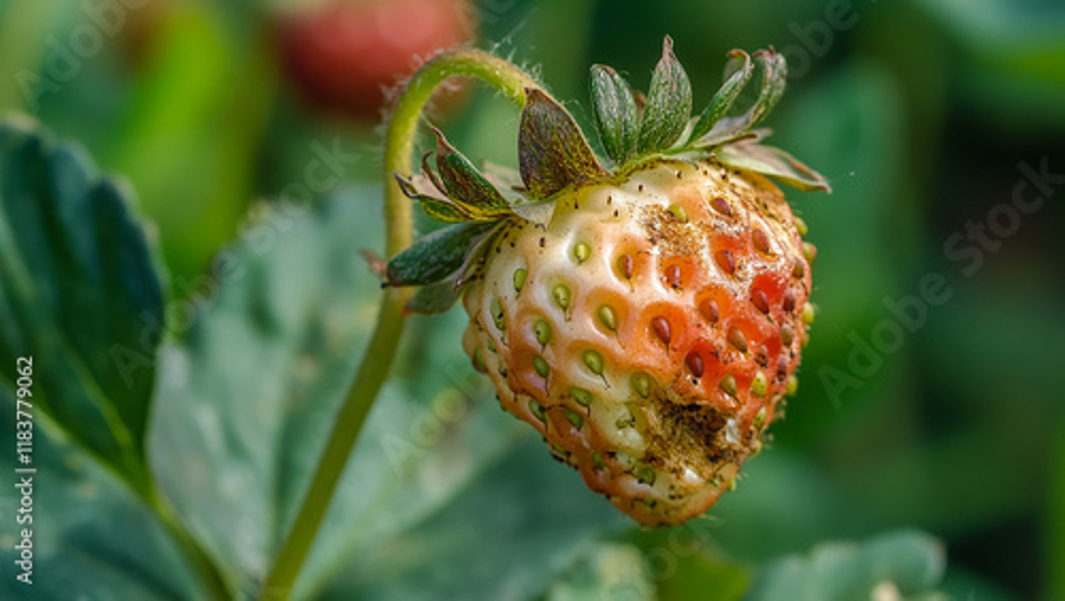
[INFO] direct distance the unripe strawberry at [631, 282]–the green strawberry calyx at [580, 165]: 0.8 centimeters
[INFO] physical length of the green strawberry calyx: 2.9 centimeters
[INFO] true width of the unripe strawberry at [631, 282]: 2.6 centimeters
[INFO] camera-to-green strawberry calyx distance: 13.8 centimeters
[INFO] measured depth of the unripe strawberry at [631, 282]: 13.7 centimeters
